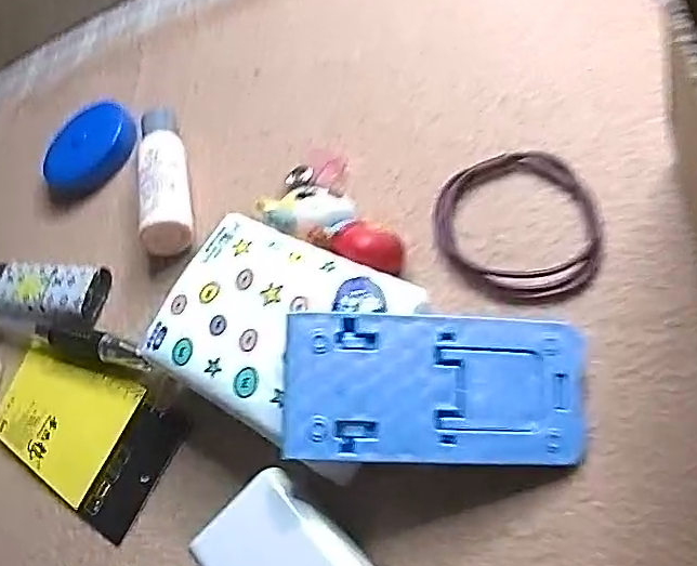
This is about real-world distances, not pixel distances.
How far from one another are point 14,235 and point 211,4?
0.515 feet

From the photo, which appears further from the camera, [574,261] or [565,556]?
[574,261]

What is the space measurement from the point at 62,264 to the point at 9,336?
40 millimetres

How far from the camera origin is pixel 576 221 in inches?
7.53

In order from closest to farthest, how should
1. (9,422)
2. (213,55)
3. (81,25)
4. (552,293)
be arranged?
(552,293) < (9,422) < (213,55) < (81,25)

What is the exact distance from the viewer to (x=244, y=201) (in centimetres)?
24.5

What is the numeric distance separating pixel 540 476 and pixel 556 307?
0.047m

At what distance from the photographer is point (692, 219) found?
178 mm

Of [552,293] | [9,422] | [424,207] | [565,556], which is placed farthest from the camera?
[9,422]

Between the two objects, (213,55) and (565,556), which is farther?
(213,55)

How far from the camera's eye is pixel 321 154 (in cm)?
24.2

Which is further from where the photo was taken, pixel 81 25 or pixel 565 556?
pixel 81 25

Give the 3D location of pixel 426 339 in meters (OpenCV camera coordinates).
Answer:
(0.019, 0.013, 0.163)

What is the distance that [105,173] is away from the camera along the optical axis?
28.5 cm

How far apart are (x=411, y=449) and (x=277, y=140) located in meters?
0.143

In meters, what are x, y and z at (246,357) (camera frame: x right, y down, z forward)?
(-0.027, 0.020, 0.177)

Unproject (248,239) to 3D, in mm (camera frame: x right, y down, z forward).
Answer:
(-29, -13, 199)

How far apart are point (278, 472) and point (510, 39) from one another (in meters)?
0.177

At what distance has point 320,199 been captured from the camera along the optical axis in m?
0.203

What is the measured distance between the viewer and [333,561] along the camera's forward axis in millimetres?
146

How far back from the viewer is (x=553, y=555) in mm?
149

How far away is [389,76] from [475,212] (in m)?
0.075

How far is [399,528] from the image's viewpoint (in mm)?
167
